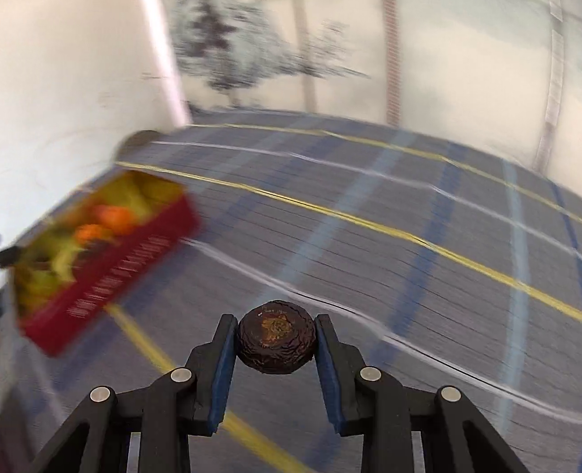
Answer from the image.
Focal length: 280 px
> What's the range from the camera to the tin at (120, 270)? Round it. Say it as you would aloud.
Twenty-three centimetres
> What's the range from the camera to the spot at (72, 176)? Round it. Say it as you would aloud.
One hundred twenty-five centimetres
> What's the range from the camera to the spot at (319, 210)? Round it. Say it as you would aloud.
Thirty centimetres
